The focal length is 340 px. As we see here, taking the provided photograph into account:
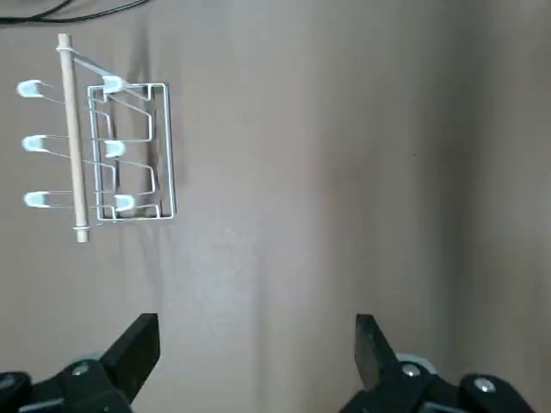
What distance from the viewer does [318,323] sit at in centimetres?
60.0

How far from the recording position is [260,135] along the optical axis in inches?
22.43

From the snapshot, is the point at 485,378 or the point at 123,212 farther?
the point at 123,212

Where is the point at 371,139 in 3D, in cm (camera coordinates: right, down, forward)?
(16.0, -12.1, 56.6)

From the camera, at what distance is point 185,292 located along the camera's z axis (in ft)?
1.972

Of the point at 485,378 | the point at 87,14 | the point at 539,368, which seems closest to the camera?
the point at 485,378

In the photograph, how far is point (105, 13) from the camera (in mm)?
553

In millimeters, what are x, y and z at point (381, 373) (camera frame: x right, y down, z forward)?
(33, 51, 104)

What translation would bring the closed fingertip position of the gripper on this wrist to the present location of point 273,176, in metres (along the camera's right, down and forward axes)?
(0.002, -0.110, 0.420)

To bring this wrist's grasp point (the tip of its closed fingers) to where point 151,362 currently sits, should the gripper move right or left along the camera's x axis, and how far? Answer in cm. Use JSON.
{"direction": "left", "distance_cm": 4.1}

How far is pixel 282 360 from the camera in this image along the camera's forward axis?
0.609 m

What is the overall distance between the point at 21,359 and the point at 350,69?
31.25 inches

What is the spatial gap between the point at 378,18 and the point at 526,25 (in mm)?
241

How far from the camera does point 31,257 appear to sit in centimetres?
59.9

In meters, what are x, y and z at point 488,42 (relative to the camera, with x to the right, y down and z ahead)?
(0.349, -0.279, 0.546)

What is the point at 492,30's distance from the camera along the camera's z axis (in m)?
0.544

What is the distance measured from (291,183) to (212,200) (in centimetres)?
14.1

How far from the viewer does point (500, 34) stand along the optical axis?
545 mm

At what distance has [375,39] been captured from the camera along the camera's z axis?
549mm

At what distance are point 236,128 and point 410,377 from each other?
0.524 m

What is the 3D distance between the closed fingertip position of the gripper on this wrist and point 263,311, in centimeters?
46.4

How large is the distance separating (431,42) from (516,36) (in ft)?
0.449

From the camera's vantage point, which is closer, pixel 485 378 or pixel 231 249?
pixel 485 378

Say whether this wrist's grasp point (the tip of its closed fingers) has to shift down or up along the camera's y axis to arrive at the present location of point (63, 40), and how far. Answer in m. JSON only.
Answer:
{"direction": "up", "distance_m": 0.252}

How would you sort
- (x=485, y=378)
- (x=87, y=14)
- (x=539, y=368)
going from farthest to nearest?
1. (x=539, y=368)
2. (x=87, y=14)
3. (x=485, y=378)

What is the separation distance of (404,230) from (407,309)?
0.143 meters

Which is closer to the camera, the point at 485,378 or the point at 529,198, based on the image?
the point at 485,378
